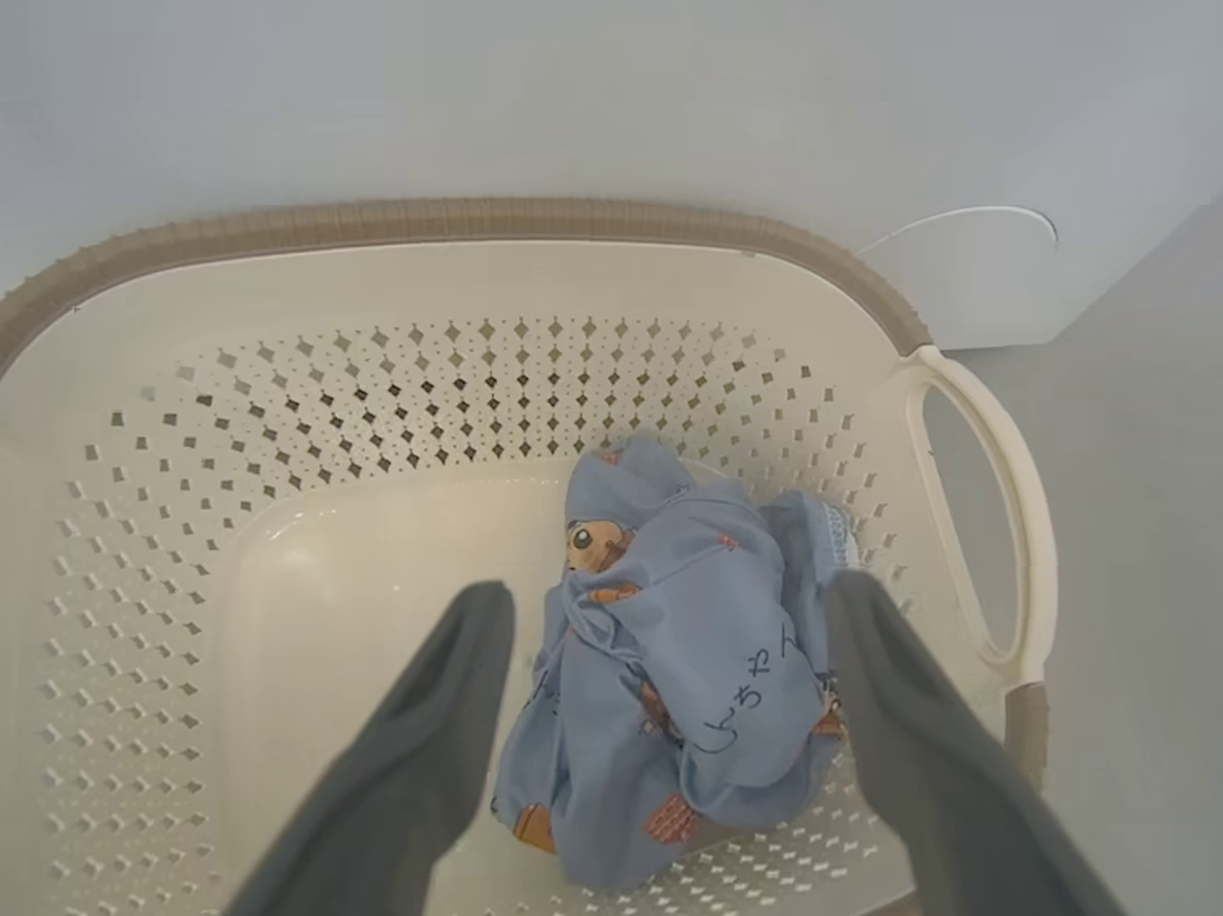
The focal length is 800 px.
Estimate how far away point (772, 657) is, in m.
0.26
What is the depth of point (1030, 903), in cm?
6.1
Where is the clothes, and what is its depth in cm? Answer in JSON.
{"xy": [678, 671], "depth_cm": 25.4}
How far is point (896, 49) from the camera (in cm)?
23.6
